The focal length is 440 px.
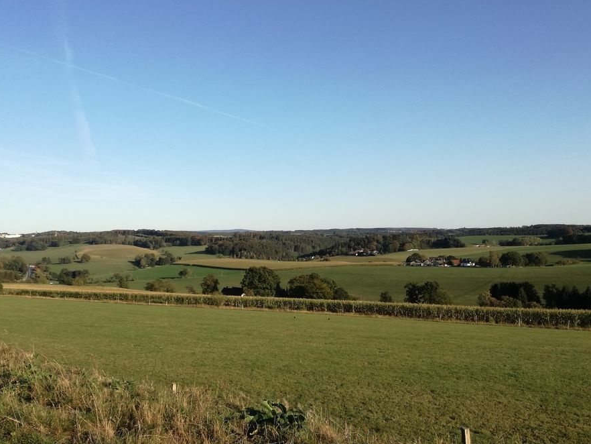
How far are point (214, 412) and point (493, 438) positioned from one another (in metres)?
6.11

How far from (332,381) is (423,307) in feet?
104

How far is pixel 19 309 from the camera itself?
132ft

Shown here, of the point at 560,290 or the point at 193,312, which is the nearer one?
the point at 193,312

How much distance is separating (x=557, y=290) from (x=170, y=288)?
196ft

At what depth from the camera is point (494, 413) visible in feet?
36.4

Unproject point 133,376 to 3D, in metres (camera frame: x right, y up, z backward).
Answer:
(-5.25, -5.00, -14.21)

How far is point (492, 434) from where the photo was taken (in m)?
9.46

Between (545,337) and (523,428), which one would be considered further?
(545,337)

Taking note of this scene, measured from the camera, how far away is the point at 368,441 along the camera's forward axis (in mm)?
5714

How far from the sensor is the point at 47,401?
670cm

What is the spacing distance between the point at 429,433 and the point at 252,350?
42.6 ft

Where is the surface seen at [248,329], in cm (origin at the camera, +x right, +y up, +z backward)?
(-327, -746, -3059)

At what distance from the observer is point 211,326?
31.8 meters

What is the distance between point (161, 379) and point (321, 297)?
4751 cm

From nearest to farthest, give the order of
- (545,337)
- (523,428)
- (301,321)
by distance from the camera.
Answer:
(523,428) → (545,337) → (301,321)

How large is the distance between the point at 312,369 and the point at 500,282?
57606mm

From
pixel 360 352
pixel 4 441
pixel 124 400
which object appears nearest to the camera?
pixel 4 441

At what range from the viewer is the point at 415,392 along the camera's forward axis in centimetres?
1323

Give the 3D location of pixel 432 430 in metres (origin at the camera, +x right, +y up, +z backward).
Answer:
(2.91, -4.45, -9.50)

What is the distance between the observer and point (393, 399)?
12209 millimetres

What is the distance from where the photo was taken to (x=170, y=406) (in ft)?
20.8

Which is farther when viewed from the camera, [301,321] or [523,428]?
[301,321]
